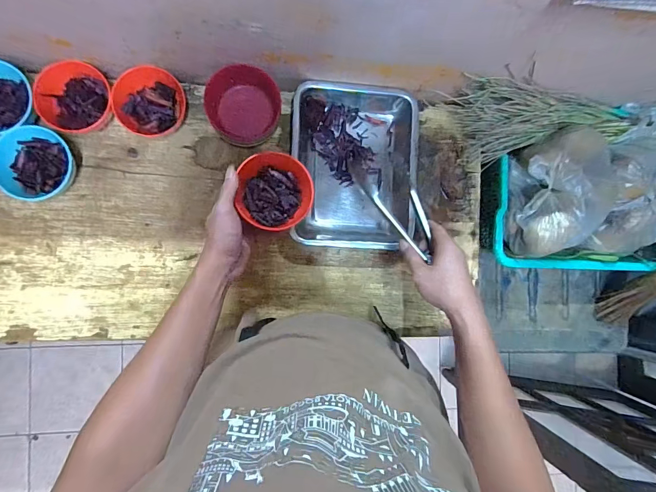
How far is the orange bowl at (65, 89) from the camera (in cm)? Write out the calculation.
Opposite edges: (32, 96), (110, 96)
Physical span ≈ 12.5 cm
Apparent span = 110 - 32 = 78 px
Focal length ≈ 370 px
Distance from the camera = focal length × physical span / apparent span = 370 × 12.5 / 78 = 59.3 cm
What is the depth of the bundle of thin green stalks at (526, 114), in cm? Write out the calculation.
Opposite edges: (462, 146), (630, 113)
Physical span ≈ 30.2 cm
Apparent span = √((630 - 462)² + (146 - 113)²) = 171 px
Distance from the camera = focal length × physical span / apparent span = 370 × 30.2 / 171 = 65.3 cm
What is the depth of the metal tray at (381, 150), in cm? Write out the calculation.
Opposite edges: (354, 84), (354, 248)
Physical span ≈ 29.4 cm
Apparent span = 248 - 84 = 164 px
Distance from the camera = focal length × physical span / apparent span = 370 × 29.4 / 164 = 66.3 cm
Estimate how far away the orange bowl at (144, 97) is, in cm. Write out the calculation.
Opposite edges: (111, 100), (186, 100)
Physical span ≈ 12.6 cm
Apparent span = 186 - 111 = 75 px
Distance from the camera = focal length × physical span / apparent span = 370 × 12.6 / 75 = 62.2 cm
